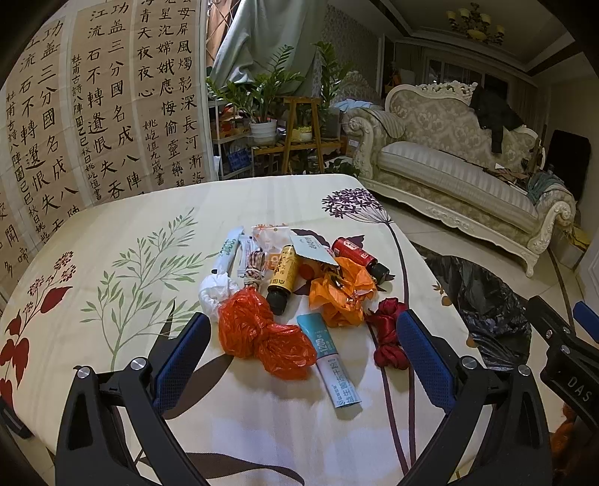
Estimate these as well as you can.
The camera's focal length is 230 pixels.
Q1. How far from the camera would you say the counter at pixel x=149, y=268 is?
A1. approx. 252 millimeters

Q2. How much more distant from the viewpoint is pixel x=284, y=295 than the lighter orange bag at pixel x=342, y=295?
A2. approx. 34 millimeters

Q3. Find the distance between the crumpled red-orange bag at pixel x=262, y=332 and the camera.
A3. approx. 158 millimeters

